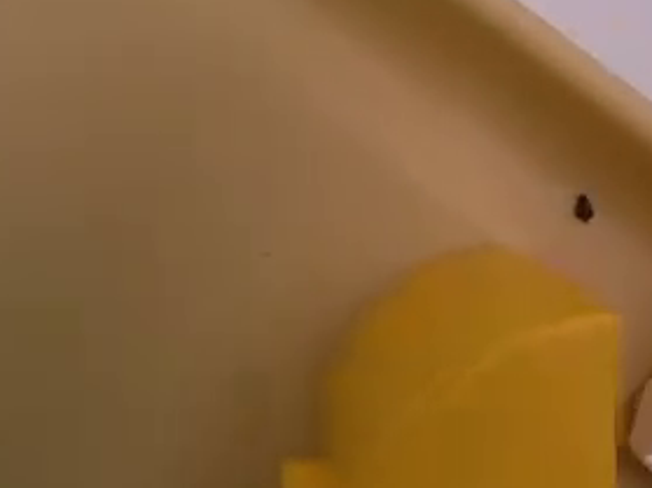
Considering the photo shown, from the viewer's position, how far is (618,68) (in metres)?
0.096

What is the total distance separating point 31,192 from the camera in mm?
92

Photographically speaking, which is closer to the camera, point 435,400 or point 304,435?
point 435,400

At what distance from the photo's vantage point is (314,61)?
0.302 feet

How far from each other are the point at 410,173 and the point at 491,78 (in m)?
0.013

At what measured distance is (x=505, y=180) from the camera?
9.5 cm

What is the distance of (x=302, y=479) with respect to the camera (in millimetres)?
82

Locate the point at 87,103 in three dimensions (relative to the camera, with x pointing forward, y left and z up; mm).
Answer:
(91, 24, 14)

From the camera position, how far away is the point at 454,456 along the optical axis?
66mm

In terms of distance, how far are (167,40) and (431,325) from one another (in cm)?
3.9

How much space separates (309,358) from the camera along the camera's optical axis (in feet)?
0.317

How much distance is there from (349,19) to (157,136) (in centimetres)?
2.2

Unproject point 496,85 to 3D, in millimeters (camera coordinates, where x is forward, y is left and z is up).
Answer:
(93, -17, 16)

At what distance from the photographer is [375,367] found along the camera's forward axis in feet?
0.264

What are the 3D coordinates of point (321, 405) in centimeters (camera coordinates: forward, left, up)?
(9.7, 0.1, -1.7)

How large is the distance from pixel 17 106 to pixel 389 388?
0.048m

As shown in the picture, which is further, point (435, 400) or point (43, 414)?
point (43, 414)

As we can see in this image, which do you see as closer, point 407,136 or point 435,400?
point 435,400

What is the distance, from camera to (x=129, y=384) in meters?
0.096
